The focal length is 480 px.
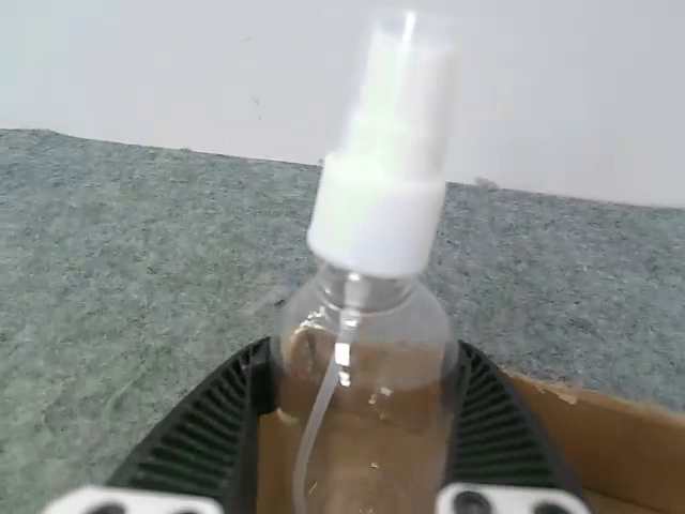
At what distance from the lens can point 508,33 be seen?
0.776 feet

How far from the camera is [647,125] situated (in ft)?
0.830

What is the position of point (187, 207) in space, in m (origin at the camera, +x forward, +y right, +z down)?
(0.286, -0.088, -0.027)

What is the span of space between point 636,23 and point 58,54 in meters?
0.318

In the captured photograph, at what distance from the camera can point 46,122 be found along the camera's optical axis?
338mm

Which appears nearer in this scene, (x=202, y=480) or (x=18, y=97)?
(x=202, y=480)

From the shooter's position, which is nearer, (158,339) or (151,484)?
(151,484)

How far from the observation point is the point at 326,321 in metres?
0.125

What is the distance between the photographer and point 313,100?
0.285 meters

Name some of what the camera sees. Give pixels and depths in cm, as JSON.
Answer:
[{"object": "bottle", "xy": [364, 359], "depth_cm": 12.2}]

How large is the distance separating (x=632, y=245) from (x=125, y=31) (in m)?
0.307

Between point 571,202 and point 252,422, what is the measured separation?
0.822 feet

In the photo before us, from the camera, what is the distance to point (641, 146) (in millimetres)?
262

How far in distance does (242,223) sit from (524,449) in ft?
0.697

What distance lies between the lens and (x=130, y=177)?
0.308 m

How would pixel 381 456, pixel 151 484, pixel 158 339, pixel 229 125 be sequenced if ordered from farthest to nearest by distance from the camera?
pixel 229 125 > pixel 158 339 > pixel 381 456 > pixel 151 484

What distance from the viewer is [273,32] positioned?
262mm

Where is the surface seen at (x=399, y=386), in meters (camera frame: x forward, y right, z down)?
(0.122, 0.016, 0.033)
